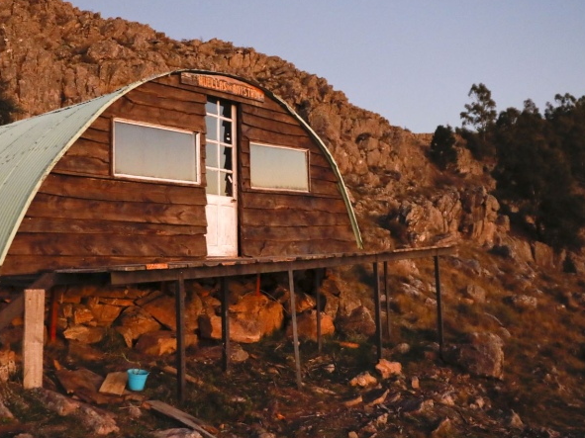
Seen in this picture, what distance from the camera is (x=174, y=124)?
11843mm

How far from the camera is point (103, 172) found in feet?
34.7

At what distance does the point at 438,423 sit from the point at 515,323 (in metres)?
12.9

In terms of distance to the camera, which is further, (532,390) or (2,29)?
(2,29)

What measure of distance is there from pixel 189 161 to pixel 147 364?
388cm

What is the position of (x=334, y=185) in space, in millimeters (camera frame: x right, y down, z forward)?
(1009, -843, 15660)

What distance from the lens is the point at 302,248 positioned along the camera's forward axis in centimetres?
1451

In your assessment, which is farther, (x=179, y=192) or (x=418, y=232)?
(x=418, y=232)

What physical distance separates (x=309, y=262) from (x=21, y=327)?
225 inches

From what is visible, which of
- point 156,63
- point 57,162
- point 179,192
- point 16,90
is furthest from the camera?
point 156,63

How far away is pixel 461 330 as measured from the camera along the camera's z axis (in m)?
18.7

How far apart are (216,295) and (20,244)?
5.29 metres

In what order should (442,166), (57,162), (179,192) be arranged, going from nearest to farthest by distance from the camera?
(57,162)
(179,192)
(442,166)

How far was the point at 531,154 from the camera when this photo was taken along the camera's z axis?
39167 mm

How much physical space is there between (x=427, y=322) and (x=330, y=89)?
26.0 meters

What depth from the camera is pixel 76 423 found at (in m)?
7.55

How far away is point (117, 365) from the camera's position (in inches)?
402

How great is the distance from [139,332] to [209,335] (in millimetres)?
1572

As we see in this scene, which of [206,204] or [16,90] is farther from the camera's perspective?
[16,90]

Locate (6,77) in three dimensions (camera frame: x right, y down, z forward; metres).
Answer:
(-13.49, -6.66, 28.26)

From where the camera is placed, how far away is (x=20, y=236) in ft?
30.6

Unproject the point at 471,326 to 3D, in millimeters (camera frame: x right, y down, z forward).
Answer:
(5359, 3220, 19804)

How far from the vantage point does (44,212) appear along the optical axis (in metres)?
9.65
